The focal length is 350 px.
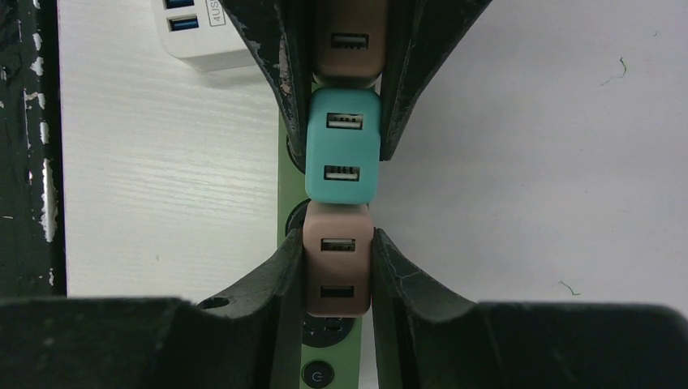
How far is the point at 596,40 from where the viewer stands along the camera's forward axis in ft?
0.636

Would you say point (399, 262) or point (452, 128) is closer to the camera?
point (399, 262)

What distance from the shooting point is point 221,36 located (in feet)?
0.509

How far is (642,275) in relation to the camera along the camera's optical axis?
0.222 meters

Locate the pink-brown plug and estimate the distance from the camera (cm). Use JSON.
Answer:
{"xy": [337, 275], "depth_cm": 12.9}

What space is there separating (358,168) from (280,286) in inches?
2.12

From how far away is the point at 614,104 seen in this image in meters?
0.201

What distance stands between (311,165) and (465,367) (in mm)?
91

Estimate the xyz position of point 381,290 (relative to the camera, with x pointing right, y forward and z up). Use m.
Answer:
(0.011, 0.096, -0.026)

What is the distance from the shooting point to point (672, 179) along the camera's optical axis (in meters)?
0.211

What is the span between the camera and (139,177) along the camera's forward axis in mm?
195

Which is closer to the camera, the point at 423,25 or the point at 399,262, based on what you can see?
the point at 423,25

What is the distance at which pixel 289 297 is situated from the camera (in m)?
0.085

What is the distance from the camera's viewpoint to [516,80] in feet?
0.642

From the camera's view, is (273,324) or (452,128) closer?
(273,324)

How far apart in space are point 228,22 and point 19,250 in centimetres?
17.7

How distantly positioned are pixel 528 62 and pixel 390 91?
133 mm

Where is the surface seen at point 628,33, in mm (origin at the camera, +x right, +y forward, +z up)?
(160, 194, 91)
